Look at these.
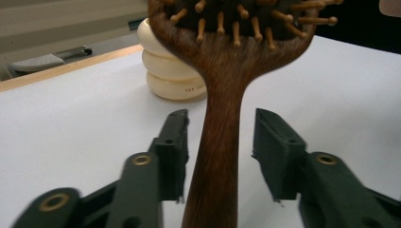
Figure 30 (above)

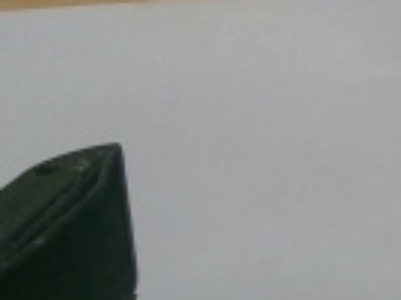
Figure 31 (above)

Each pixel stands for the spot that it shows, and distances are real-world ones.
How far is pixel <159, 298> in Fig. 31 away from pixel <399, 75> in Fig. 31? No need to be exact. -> Roughly 0.20 m.
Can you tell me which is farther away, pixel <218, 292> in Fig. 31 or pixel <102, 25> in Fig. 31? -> That's pixel <102, 25> in Fig. 31.
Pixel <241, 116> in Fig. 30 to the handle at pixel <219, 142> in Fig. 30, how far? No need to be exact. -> Roughly 0.19 m.
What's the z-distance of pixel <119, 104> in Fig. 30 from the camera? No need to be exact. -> It's 0.29 m away.
